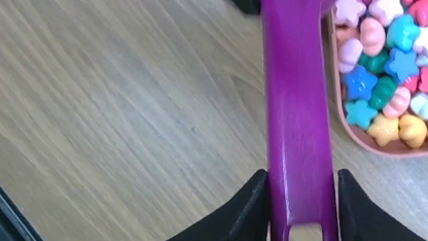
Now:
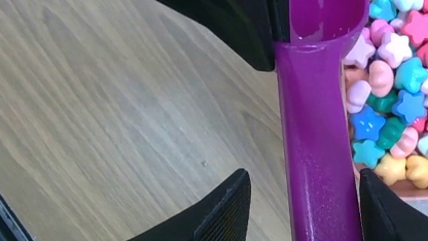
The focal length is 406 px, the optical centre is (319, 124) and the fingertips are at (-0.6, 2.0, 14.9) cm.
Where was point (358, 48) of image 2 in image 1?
[348, 6]
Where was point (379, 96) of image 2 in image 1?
[370, 55]
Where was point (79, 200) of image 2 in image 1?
[67, 170]
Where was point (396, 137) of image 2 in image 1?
[388, 96]
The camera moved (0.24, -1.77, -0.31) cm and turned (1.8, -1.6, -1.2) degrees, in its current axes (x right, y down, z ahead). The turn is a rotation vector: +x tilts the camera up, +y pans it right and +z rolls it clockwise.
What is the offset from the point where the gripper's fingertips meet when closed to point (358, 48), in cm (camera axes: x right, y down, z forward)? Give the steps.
Match in image 1: (348, 6)
Lens distortion: small
Without the rotation = (348, 6) rotated by (-1.8, 1.6, 1.2) degrees = (361, 20)
Shift in y = 20 - 48 = -28 px
Pixels from centre = 20 - 124 = -104 px
Depth = (focal length · move down - pixels from centre · move ahead) / shift = (406 · (-1.77) - (-104) · (-0.31)) / (-28) = (-718.62 - 32.24) / (-28) = -750.86 / (-28) = 26.8 cm
Right of the camera = (x - centre x) · depth / focal length = (358 - 319) · 26.8 / 406 = 2.6 cm
Down from the camera = (y - centre y) · depth / focal length = (48 - 124) · 26.8 / 406 = -5.0 cm
From the fingertips = (right, down, depth) - fingertips = (2.6, -5.0, 26.8) - (-0.6, 2.0, 14.9) = (3.2, -7.0, 11.9) cm
Between the fingers? no
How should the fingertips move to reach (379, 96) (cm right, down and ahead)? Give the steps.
Match in image 1: (370, 55)
Lens distortion: small
Without the rotation = (370, 55) rotated by (-1.8, 1.6, 1.2) degrees = (383, 69)
Shift in y = 69 - 96 = -27 px
Pixels from centre = 69 - 124 = -55 px
Depth = (focal length · move down - pixels from centre · move ahead) / shift = (406 · (-1.77) - (-55) · (-0.31)) / (-27) = (-718.62 - 17.05) / (-27) = -735.67 / (-27) = 27.2 cm
Right of the camera = (x - centre x) · depth / focal length = (379 - 319) · 27.2 / 406 = 4.0 cm
Down from the camera = (y - centre y) · depth / focal length = (96 - 124) · 27.2 / 406 = -1.9 cm
From the fingertips = (right, down, depth) - fingertips = (4.0, -1.9, 27.2) - (-0.6, 2.0, 14.9) = (4.6, -3.9, 12.3) cm
Between the fingers? no
